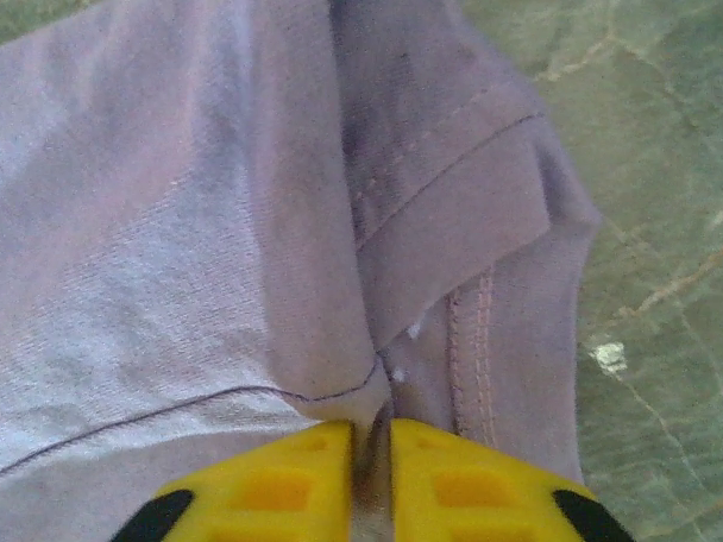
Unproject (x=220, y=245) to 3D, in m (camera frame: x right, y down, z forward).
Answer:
(-0.024, -0.004, 0.080)

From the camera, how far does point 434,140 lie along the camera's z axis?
0.07 metres

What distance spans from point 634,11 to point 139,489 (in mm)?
132

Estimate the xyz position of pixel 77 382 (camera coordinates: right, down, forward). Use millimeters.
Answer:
(-56, 22, 92)

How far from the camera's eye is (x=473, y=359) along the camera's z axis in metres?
0.08

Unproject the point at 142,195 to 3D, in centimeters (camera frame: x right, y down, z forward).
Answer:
(-3.7, -1.3, 7.9)

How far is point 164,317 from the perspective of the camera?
85 millimetres

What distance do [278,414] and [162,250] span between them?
0.04 meters

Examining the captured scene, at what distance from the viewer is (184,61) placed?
0.07 meters

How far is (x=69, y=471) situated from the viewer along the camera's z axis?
106 mm

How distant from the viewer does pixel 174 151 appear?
3.00 inches

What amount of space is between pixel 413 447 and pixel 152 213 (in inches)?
2.29

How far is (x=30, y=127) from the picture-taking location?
82mm

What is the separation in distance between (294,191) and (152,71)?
0.03 m

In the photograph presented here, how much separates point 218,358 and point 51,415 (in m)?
0.04

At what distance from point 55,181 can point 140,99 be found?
23 millimetres

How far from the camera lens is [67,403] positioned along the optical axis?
95 millimetres

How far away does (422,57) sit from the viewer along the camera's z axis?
0.07m
